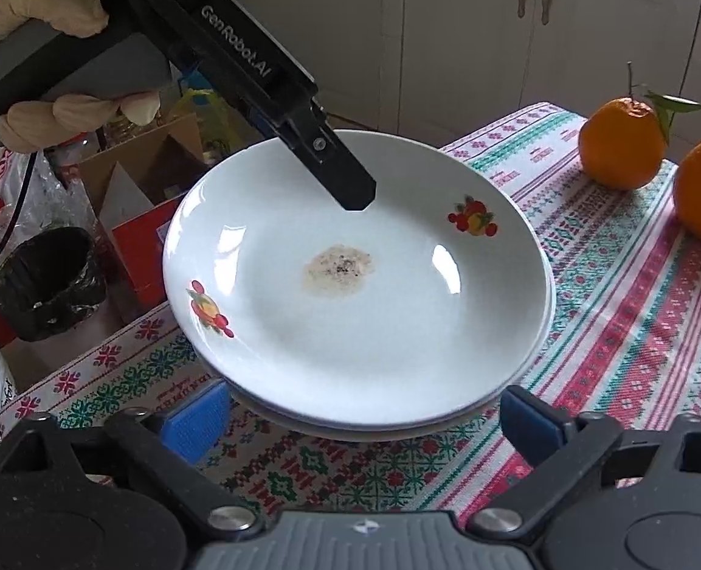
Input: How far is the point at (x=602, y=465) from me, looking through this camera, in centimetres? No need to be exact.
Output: The z-distance from the camera to the point at (x=602, y=465) is 7 cm.
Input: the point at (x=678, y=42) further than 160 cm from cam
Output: no
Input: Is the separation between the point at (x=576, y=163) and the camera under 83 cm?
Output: yes
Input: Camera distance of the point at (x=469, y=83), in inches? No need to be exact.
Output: The point at (x=469, y=83) sits 43 in from the camera.
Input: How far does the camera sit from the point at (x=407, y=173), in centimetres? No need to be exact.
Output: The distance between the lens and the point at (x=407, y=173) is 23 cm.
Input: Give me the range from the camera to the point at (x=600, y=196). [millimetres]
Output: From where the picture was taken, the point at (x=600, y=196) is about 338 mm away.
